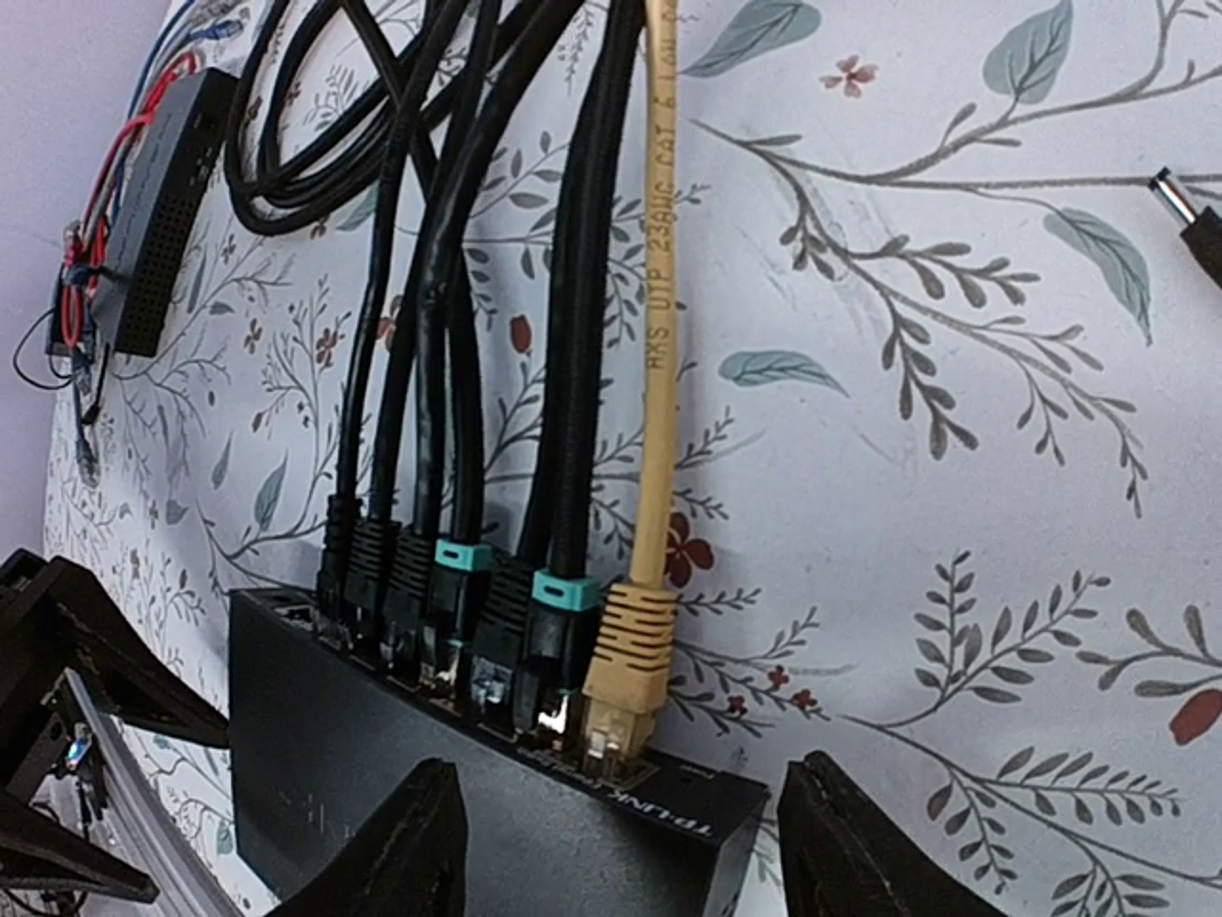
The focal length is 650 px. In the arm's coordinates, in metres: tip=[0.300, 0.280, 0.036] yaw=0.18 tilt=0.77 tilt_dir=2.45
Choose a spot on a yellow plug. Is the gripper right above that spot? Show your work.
Yellow plug: pixel (627, 661)
Going straight down, the gripper lands at: (701, 738)
Offset right in the image ≈ -0.007 m
Offset up in the image ≈ 0.018 m
Image right, in the arm's axes = (cos(yaw), sin(yaw)) = (cos(0.18), sin(0.18)) = (0.984, 0.179)
Image up, in the arm's axes = (-sin(yaw), cos(yaw)) = (-0.179, 0.984)
Move = offset right × image right + offset up × image up = -0.007 × (0.984, 0.179) + 0.018 × (-0.179, 0.984) = (-0.010, 0.016) m
New position = tip + move = (0.300, 0.280) + (-0.010, 0.016) = (0.290, 0.296) m
Length of the move = √((-0.010)² + 0.016²) = 0.019 m
Lined up (within 0.02 m)? 0.019 < 0.02, so yes
